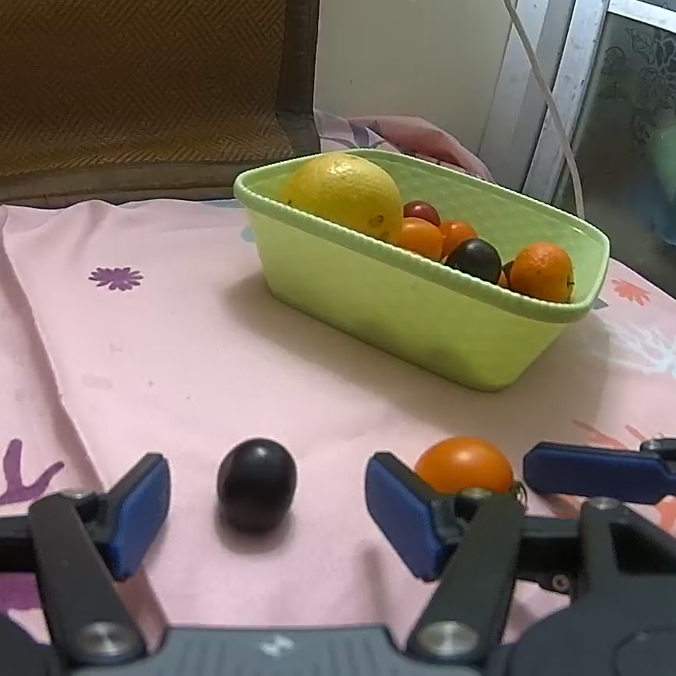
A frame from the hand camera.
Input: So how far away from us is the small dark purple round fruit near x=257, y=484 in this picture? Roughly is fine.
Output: It's roughly 15 centimetres from the lens.
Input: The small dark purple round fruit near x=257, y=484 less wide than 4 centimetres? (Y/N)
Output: Y
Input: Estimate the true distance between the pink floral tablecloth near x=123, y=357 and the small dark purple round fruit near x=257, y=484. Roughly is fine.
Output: That's roughly 9 centimetres.
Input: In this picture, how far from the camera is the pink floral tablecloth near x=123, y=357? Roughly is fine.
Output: 22 centimetres or so.
